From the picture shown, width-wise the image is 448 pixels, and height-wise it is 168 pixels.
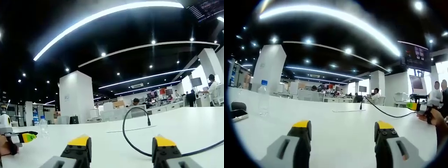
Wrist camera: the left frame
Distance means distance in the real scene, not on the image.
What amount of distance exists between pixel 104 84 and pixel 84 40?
3.479m

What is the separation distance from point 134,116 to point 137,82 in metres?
3.337

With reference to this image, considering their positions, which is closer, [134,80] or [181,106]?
[181,106]

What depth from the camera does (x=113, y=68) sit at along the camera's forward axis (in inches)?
171.38

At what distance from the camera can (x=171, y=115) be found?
0.599m

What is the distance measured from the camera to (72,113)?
2.852 meters

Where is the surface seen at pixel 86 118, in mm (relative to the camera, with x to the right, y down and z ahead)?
(-917, 1202, 3019)

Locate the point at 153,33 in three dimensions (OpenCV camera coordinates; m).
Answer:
(1.244, -1.649, 2.384)

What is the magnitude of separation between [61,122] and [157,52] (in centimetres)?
397.7

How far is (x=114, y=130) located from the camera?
0.545 meters

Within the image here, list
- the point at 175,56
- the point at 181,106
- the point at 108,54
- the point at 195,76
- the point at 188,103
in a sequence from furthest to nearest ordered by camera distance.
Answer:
the point at 195,76, the point at 175,56, the point at 108,54, the point at 181,106, the point at 188,103

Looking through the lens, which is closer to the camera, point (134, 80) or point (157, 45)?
point (157, 45)

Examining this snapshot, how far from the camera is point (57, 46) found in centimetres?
237.8

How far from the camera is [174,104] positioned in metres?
2.003

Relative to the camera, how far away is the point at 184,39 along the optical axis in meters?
2.346

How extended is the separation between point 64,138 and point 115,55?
3392 mm

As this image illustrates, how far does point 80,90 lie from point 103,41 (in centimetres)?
182.4

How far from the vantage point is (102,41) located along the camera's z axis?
8.730 feet

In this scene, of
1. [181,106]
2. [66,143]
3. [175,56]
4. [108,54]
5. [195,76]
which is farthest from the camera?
[195,76]

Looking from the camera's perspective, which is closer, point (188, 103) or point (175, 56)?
point (188, 103)

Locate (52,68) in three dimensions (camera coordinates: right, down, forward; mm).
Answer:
(-2499, -722, 3266)

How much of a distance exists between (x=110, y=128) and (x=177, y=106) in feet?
7.216

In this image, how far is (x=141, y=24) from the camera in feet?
6.813
